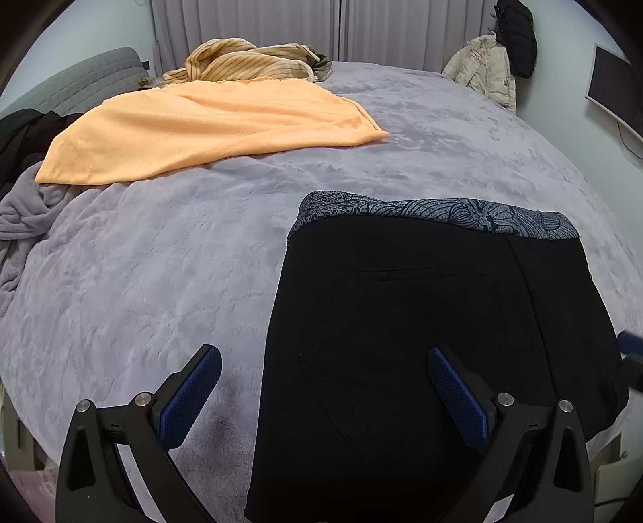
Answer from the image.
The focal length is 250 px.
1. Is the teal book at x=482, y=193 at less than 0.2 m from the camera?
not found
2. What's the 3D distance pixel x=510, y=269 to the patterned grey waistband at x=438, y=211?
~0.063 m
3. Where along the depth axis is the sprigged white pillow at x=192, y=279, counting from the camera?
no sprigged white pillow in this image
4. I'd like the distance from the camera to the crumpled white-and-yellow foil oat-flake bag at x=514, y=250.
crumpled white-and-yellow foil oat-flake bag not found
